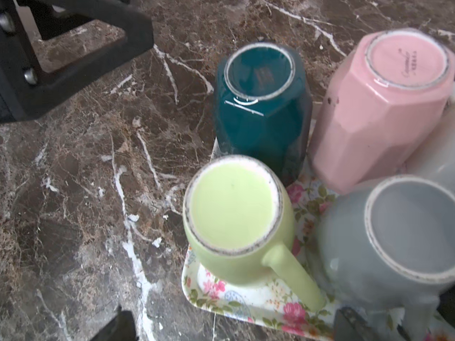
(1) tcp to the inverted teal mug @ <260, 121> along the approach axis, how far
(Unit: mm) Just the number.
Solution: 98
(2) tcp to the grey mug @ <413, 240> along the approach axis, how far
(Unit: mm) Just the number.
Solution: 33
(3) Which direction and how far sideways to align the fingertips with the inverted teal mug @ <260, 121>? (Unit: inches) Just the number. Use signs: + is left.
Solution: -0.7
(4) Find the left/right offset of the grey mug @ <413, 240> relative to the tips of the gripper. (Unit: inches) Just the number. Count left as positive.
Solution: -3.5
